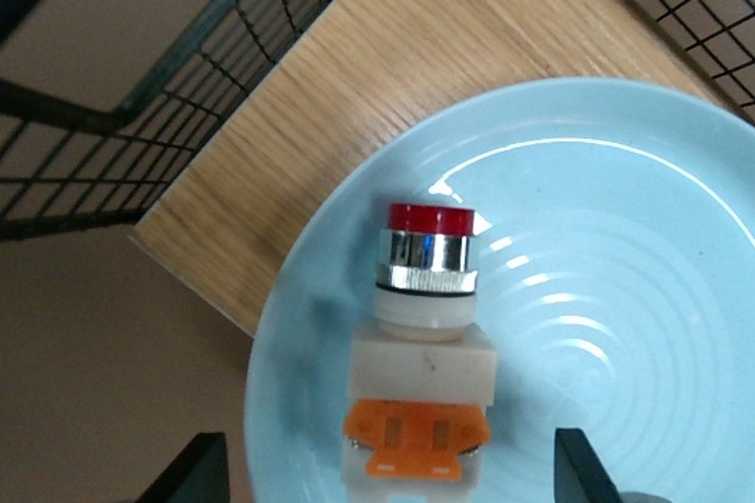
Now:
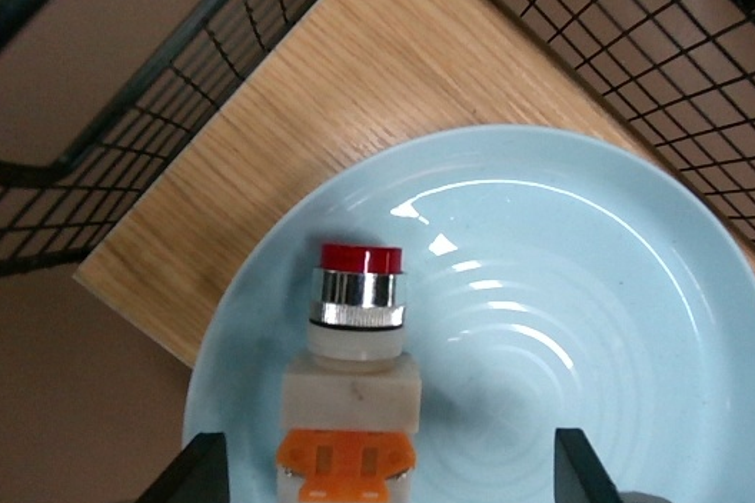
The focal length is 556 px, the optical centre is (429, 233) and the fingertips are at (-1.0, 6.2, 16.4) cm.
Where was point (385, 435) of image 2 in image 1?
[458, 408]
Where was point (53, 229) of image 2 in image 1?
[112, 184]
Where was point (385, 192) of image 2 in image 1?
[453, 150]
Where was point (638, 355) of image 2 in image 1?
[717, 331]
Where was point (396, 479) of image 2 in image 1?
[468, 454]
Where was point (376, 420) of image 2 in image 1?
[449, 392]
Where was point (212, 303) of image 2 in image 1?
[270, 267]
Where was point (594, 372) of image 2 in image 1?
[669, 348]
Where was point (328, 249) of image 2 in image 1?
[397, 209]
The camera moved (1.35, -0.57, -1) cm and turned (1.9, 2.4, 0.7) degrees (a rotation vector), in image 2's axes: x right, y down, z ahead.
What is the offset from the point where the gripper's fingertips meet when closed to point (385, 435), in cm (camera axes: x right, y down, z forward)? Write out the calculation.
Match in image 1: (458, 408)
Lens distortion: small
With the camera's turn undone = (458, 408) rotated by (-1.9, -2.4, -0.7) degrees = (437, 428)
Shift in x = 437 − 385 = 52 px
Pixels from centre = 437 − 429 = 8 px
Depth = (focal length × move right − pixels from centre × move ahead) ÷ shift = (556 × 1.35 − 8 × (-1)) ÷ 52 = (750.6 − (-8)) ÷ 52 = 758.6 ÷ 52 = 14.6 cm
Right of the camera = (x − centre x) × depth ÷ focal length = (385 − 429) × 14.6 ÷ 556 = -1.2 cm
Down from the camera = (y − centre y) × depth ÷ focal length = (435 − 233) × 14.6 ÷ 556 = 5.3 cm
Offset = (right, down, depth) − fingertips = (-1.2, 5.3, 14.6) − (-1.0, 6.2, 16.4) = (-0.2, -0.9, -1.8) cm
Is that point where the fingertips would close? maybe
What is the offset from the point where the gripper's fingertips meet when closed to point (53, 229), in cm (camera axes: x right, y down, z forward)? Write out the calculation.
Match in image 1: (112, 184)
Lens distortion: small
With the camera's turn undone = (112, 184) rotated by (-1.9, -2.4, -0.7) degrees = (81, 206)
Shift in x = 81 − 53 = 28 px
Pixels from centre = 81 − 429 = -348 px
Depth = (focal length × move right − pixels from centre × move ahead) ÷ shift = (556 × 1.35 − (-348) × (-1)) ÷ 28 = (750.6 − 348) ÷ 28 = 402.6 ÷ 28 = 14.4 cm
Right of the camera = (x − centre x) × depth ÷ focal length = (53 − 429) × 14.4 ÷ 556 = -9.7 cm
Down from the camera = (y − centre y) × depth ÷ focal length = (229 − 233) × 14.4 ÷ 556 = -0.1 cm
Offset = (right, down, depth) − fingertips = (-9.7, -0.1, 14.4) − (-1.0, 6.2, 16.4) = (-8.7, -6.3, -2.0) cm
Is that point where the fingertips would close? no
